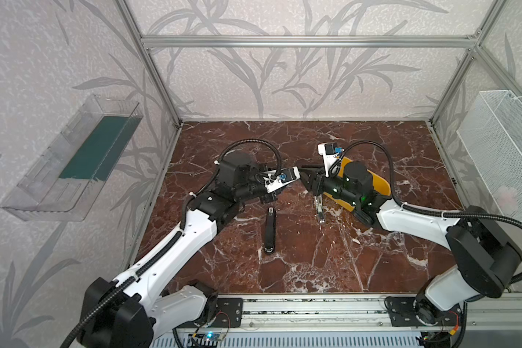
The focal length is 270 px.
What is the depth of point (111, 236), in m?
0.841
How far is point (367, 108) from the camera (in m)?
1.247
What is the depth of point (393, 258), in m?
0.856
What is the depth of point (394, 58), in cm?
104.9
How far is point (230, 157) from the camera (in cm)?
60.3
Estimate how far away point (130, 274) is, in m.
0.424
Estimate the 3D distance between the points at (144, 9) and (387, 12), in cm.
80.6
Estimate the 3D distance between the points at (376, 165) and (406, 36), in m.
0.496
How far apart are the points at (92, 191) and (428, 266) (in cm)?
95.0
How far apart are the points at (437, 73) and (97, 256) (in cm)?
134.8
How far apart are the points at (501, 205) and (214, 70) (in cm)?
106.0
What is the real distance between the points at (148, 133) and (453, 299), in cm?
109.7
